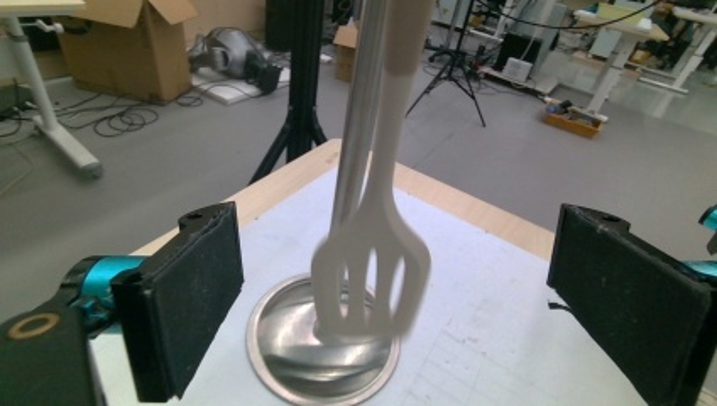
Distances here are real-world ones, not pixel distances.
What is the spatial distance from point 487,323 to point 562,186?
1866 mm

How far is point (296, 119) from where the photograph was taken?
4.587 ft

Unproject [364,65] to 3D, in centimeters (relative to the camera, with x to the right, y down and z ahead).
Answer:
(0.3, -7.3, 19.5)

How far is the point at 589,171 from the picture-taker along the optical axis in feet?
7.152

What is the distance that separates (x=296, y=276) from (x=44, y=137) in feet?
5.868

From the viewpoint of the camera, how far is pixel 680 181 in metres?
2.267

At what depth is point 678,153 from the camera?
2637 millimetres

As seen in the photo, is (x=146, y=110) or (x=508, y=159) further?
(x=508, y=159)

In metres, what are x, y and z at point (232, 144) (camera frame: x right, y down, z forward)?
(-0.613, -0.282, 1.782)

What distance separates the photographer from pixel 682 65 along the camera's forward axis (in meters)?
3.965

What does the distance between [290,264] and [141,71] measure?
195.9cm

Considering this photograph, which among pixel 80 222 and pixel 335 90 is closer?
pixel 80 222

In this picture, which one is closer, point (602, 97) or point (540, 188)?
point (540, 188)

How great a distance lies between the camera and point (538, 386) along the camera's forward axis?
0.349 meters

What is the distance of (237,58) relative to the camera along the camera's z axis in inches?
88.22

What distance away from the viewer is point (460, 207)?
0.585 meters

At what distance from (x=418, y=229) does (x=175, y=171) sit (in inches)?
53.47
